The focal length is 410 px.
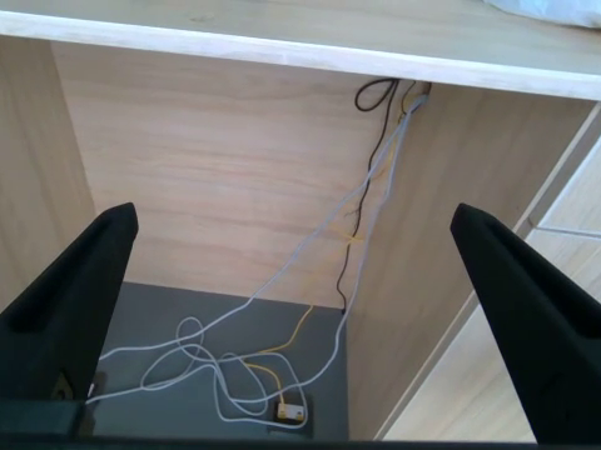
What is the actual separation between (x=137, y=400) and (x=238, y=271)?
440 mm

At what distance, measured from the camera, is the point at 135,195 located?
1.072 m

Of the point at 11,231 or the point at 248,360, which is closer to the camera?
the point at 11,231

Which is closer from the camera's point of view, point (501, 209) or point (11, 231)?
point (501, 209)

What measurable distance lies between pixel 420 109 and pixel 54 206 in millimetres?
800

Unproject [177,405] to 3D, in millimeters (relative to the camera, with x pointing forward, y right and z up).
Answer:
(1073, -321, -472)

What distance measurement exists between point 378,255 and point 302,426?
48.3cm

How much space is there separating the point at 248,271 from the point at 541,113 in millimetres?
930

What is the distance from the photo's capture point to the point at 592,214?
0.409m

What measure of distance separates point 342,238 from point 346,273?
125 millimetres

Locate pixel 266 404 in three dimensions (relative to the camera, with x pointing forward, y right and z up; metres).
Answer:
(1.098, -0.091, -0.472)

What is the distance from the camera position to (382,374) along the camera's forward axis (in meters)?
0.866

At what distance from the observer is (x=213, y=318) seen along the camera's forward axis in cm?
124.5

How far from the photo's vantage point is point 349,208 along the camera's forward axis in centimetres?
105.6

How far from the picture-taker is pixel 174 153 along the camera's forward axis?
975mm

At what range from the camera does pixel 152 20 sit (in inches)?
12.71

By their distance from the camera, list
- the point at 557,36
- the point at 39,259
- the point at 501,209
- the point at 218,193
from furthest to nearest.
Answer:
the point at 218,193
the point at 39,259
the point at 501,209
the point at 557,36

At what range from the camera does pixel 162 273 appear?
49.97 inches

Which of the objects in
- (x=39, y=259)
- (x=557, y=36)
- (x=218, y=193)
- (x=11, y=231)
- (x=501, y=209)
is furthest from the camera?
(x=218, y=193)

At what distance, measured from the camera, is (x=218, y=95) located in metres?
0.880

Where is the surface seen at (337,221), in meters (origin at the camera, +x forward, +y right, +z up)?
(1.101, 0.094, 0.007)

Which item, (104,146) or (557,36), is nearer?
(557,36)

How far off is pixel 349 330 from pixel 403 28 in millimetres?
971
